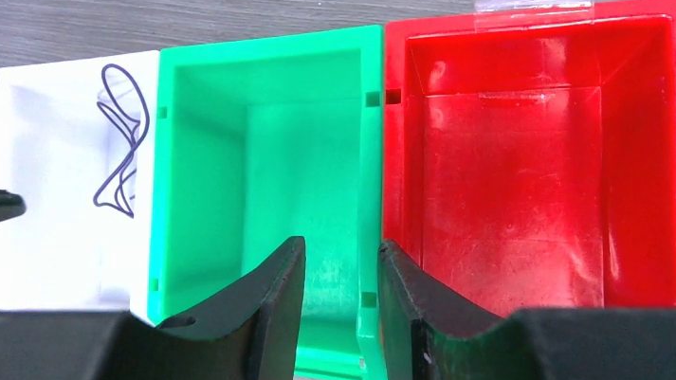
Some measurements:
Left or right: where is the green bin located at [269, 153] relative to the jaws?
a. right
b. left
b.
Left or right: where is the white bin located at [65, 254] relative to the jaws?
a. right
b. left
b.
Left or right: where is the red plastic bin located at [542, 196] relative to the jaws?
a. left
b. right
b.
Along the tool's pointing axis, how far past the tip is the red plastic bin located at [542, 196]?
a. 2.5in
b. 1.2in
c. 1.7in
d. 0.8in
a.
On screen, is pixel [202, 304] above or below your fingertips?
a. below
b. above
a.
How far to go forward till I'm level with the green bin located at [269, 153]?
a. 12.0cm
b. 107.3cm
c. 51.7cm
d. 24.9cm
a.
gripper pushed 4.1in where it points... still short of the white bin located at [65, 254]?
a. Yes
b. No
b.
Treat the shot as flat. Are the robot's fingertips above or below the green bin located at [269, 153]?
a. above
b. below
b.
